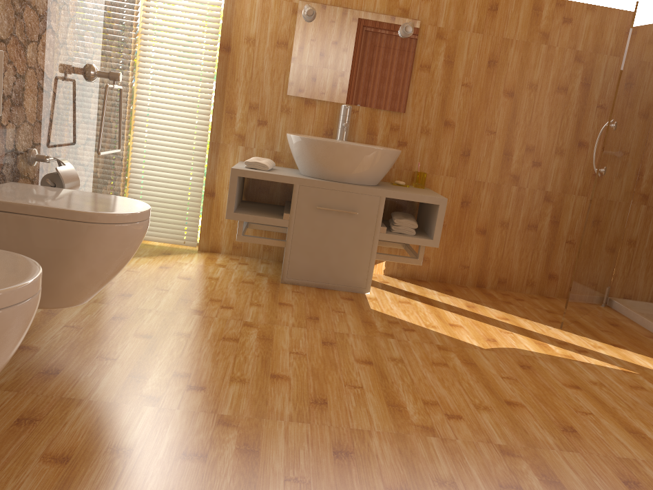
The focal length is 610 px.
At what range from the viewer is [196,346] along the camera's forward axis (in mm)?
2248

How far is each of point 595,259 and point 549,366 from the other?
3.29ft

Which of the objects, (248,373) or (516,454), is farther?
(248,373)

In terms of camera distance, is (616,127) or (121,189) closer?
(616,127)

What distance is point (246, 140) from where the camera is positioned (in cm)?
359

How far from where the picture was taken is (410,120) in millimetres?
3604

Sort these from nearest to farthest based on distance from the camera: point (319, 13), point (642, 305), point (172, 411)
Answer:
point (172, 411) → point (319, 13) → point (642, 305)

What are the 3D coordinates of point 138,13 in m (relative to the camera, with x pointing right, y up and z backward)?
(-1.03, 1.27, -3.39)

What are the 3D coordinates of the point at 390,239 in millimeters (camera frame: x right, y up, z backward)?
(342, 29, -3234)

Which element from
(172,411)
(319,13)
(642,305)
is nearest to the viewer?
(172,411)

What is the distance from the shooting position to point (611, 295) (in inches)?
153

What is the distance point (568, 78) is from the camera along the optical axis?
3.59 m

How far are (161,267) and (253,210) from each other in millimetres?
570

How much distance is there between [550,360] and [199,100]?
2.43 meters

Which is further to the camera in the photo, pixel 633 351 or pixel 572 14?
pixel 572 14

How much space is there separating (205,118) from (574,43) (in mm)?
2193

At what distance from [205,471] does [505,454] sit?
34.4 inches

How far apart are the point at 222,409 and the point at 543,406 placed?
1138 millimetres

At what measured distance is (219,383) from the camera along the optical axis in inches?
77.7

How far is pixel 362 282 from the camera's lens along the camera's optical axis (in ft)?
10.7

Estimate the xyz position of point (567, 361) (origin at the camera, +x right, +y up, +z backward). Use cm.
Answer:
(106, -51, -268)

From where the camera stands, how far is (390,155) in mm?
3204

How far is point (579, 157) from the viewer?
3.69 m
